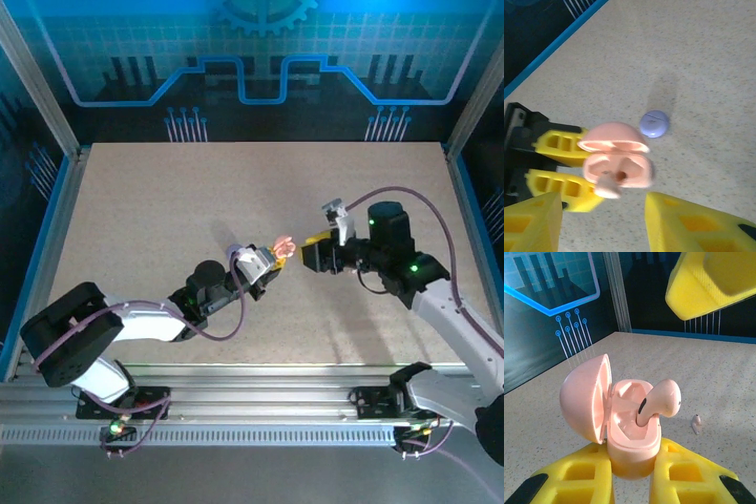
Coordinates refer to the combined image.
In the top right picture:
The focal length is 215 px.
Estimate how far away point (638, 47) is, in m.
0.513
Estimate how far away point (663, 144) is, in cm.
34.9
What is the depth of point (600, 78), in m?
0.514
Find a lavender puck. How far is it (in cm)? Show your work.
Location: (654, 124)
Opposite edges: (639, 124), (669, 124)
Apparent size = 669 − 639 = 30 px
True size ≈ 4.8 cm
Depth = focal length × true size / apparent size = 215 × 4.8 / 30 = 34.4 cm
